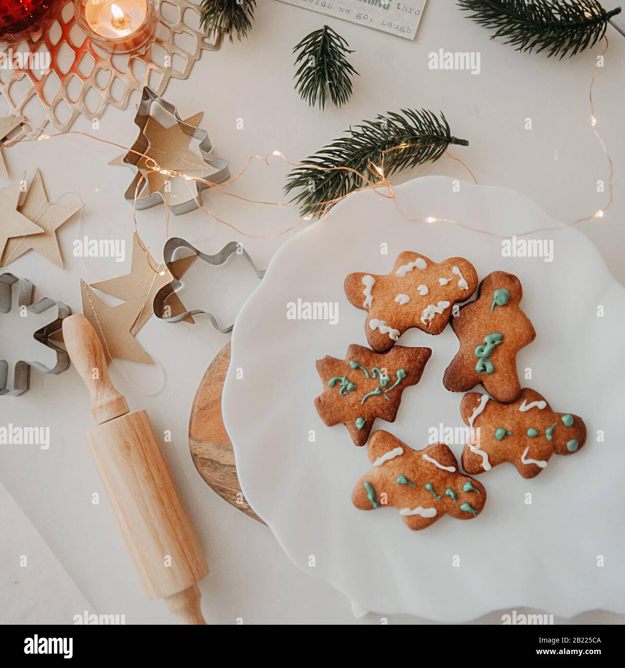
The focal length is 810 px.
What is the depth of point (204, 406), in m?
0.51
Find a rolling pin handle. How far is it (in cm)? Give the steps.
Pixel: (92, 368)
Edge pixels: (71, 316), (112, 419)
Size in pixels = √((112 − 71)² + (419 − 316)²) = 111 px
True size ≈ 6.8 cm
Distance from the camera = focal length × true size ÷ size in pixels = 810 × 6.8 ÷ 111 = 49.6 cm
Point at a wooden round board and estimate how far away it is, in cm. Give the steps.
Pixel: (215, 435)
Edge pixels: (218, 352), (229, 502)
Size in pixels = √((229 − 218)² + (502 − 352)²) = 150 px
True size ≈ 9.5 cm
Distance from the camera = focal length × true size ÷ size in pixels = 810 × 9.5 ÷ 150 = 51.3 cm
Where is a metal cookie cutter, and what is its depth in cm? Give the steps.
Pixel: (144, 146)
Edge pixels: (143, 89), (191, 210)
Size in pixels = √((191 − 143)² + (210 − 89)²) = 130 px
True size ≈ 8.4 cm
Distance from the camera = focal length × true size ÷ size in pixels = 810 × 8.4 ÷ 130 = 52.3 cm
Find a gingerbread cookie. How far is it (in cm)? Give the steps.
Pixel: (417, 483)
Edge pixels: (370, 471), (485, 501)
Size in pixels = √((485 − 370)² + (501 − 471)²) = 119 px
True size ≈ 7.1 cm
Distance from the camera = focal length × true size ÷ size in pixels = 810 × 7.1 ÷ 119 = 48.3 cm
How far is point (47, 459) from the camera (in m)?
0.53
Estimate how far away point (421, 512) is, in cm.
48.3
